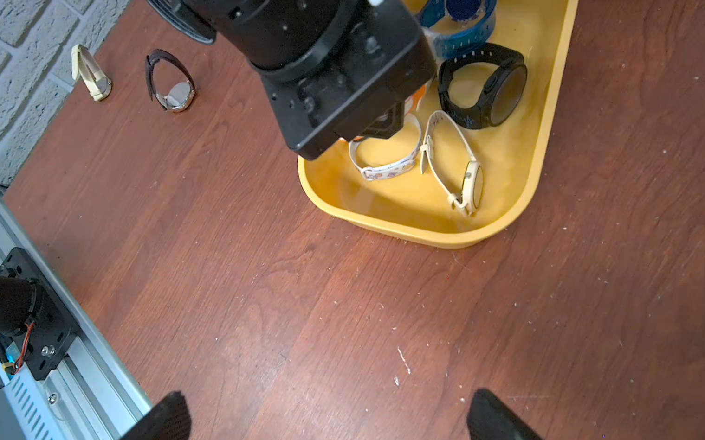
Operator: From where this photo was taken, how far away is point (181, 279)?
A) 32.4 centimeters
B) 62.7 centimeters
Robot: A)
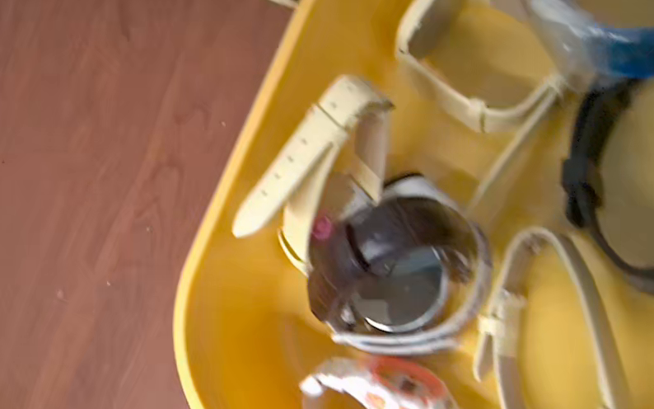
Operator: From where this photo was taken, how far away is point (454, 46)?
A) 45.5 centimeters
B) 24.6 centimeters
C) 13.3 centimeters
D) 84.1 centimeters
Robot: B)
